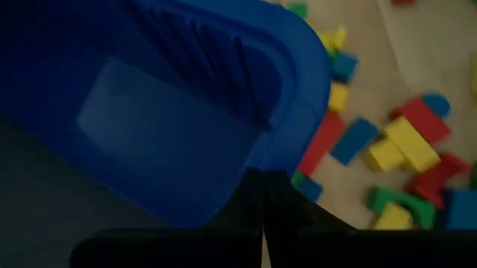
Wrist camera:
> Given the gripper's current pointing direction, how far ahead of the fingertips is the green block at pixel (x=421, y=208)?
a: 616 mm
b: 296 mm
c: 69 mm
d: 143 mm
d
> What's the image-vertical offset of the green block at pixel (x=421, y=208) from the gripper's line in the wrist camera?
a: down: 123 mm
b: up: 123 mm
a
> Along the gripper's pointing direction, would the yellow block at pixel (x=421, y=155) lie beyond a 80 mm advance?
a: No
b: Yes
b
